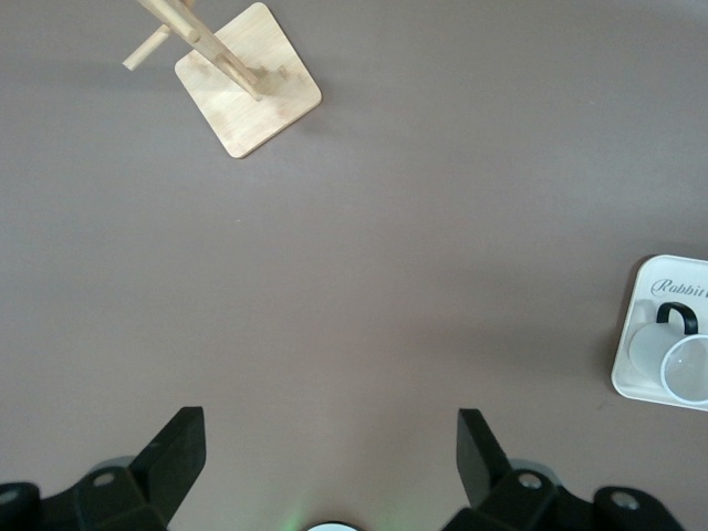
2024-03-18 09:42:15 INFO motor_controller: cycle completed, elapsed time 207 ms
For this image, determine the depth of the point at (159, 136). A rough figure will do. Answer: 64 cm
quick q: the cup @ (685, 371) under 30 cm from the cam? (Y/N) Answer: N
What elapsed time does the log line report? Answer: The log line reports an elapsed time of 207 ms.
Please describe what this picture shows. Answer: The picture shows a plain greyish surface with a wooden stand at the upper left, a white mug on a white tray at the right, and black gripper parts along the bottom edge.
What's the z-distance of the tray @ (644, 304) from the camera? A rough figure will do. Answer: 63 cm
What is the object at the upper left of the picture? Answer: It is a light wooden stand with a square base and a post with pegs.
